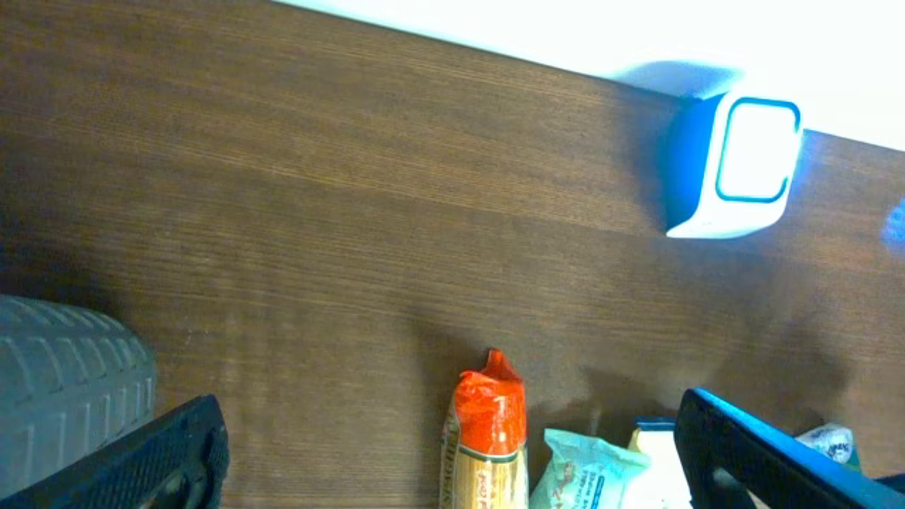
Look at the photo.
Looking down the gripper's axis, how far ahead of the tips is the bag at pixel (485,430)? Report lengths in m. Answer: 0.172 metres.
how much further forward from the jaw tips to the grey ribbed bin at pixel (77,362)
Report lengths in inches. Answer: 4.4 inches.
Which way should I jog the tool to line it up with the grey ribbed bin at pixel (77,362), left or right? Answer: Left.
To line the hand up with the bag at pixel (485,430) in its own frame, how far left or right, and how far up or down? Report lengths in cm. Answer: 2.3 centimetres to the right / 18.7 centimetres down.
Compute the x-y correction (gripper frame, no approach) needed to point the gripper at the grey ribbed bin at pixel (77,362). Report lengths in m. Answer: 0.192 metres to the left / 0.079 metres down.
